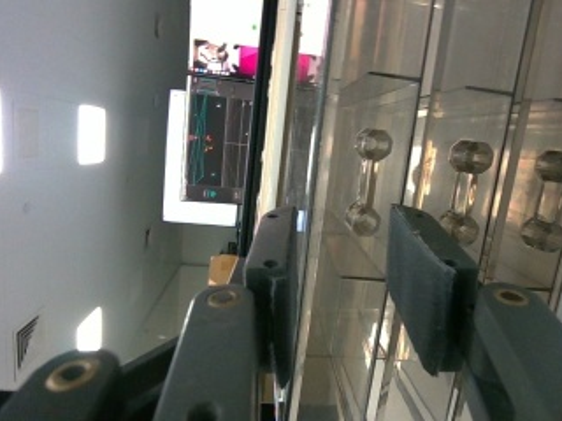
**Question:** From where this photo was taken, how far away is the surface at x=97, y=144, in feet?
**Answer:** 9.8 feet.

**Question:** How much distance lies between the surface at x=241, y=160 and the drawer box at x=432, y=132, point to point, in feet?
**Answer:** 5.1 feet.

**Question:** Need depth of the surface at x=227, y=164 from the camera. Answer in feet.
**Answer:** 5.4 feet.

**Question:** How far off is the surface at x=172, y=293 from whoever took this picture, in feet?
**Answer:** 12.7 feet.

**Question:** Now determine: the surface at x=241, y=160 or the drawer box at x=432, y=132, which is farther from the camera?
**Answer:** The surface at x=241, y=160.

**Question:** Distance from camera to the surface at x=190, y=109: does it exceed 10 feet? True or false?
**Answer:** False.

